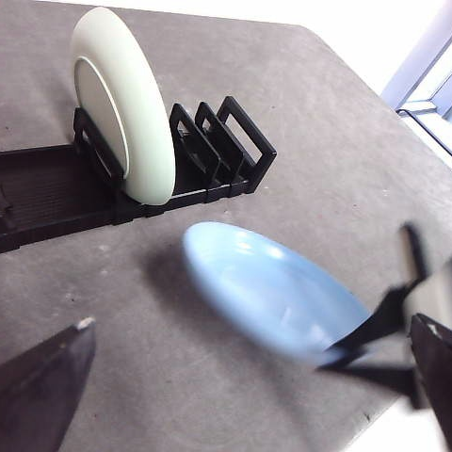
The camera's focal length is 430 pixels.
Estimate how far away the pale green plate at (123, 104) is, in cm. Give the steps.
Real size: about 18.3 cm
Opposite edges: (81, 19), (170, 197)
Size in pixels = sqrt((170 - 81)^2 + (197 - 19)^2) = 199 px
Depth = focal length * real size / size in pixels = 430 * 18.3 / 199 = 39.5 cm
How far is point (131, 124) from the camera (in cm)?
37.1
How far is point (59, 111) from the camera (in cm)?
56.6
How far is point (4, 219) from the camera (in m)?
0.406
